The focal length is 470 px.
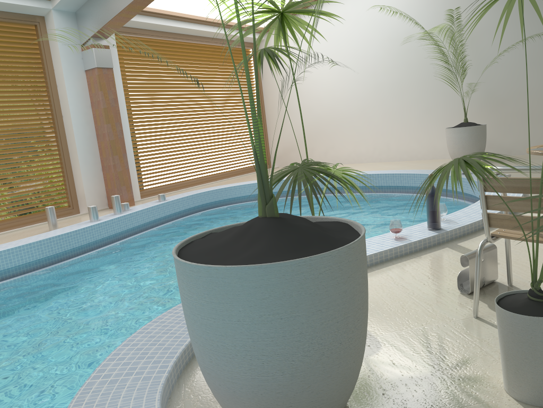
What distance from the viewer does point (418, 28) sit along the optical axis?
912cm

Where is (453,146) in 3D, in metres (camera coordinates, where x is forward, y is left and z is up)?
(8.03, -3.11, 0.98)

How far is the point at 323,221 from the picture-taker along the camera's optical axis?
6.10 ft

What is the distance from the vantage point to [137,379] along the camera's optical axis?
6.23 ft

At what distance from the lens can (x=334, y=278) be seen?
54.1 inches

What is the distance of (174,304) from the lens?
367 centimetres

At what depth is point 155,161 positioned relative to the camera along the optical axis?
9052 mm

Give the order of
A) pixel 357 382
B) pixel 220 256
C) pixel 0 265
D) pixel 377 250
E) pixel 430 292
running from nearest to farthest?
pixel 220 256 < pixel 357 382 < pixel 430 292 < pixel 377 250 < pixel 0 265

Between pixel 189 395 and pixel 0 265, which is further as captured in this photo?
pixel 0 265

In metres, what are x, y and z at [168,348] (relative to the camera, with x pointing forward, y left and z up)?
(2.14, 0.47, -0.66)

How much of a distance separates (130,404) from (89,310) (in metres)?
2.24

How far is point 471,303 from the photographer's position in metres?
2.44

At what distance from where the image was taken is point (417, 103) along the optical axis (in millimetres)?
9401

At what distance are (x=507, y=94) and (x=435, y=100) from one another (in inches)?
50.2

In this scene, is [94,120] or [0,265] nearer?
[0,265]

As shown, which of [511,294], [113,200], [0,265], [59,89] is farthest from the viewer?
[59,89]

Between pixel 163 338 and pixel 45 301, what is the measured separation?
2.37 m

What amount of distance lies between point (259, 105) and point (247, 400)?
969mm

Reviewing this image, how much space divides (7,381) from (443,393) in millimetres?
2408

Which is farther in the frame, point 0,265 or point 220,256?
point 0,265

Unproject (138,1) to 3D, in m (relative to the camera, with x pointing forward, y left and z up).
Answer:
(6.49, 1.84, 2.78)

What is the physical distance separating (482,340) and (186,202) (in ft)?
19.6

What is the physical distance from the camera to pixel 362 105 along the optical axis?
10078 millimetres
